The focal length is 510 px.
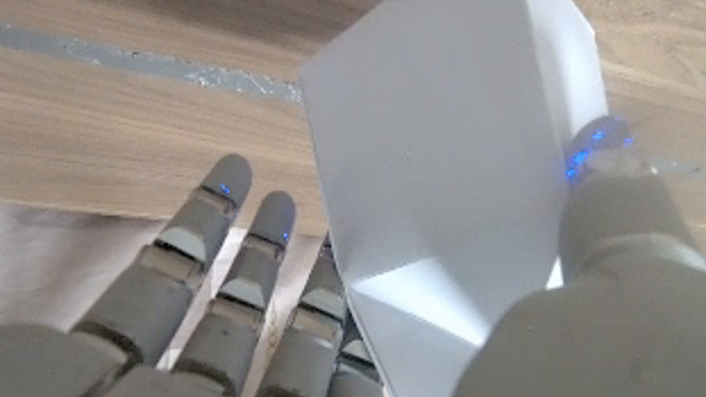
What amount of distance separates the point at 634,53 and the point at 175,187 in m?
0.33

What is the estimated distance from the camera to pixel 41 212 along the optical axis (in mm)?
469

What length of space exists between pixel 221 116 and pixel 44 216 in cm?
26.3

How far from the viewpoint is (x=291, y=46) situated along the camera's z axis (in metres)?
0.26

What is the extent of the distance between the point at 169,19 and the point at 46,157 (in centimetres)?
19.1

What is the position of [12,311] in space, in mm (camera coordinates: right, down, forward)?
(-306, 95, 442)

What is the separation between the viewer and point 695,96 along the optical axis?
1.036 ft

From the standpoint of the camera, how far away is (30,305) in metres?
0.45

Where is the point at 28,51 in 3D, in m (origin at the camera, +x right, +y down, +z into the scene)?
(-0.160, -0.065, 0.260)

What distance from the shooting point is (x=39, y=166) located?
378 mm

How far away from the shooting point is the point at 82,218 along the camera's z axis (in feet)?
1.59

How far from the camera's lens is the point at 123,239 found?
49.2cm

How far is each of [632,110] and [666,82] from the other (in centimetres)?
2.7

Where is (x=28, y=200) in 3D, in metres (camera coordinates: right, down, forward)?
(-0.282, 0.004, 0.441)

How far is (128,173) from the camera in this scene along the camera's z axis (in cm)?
39.3

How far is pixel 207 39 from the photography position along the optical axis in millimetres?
257
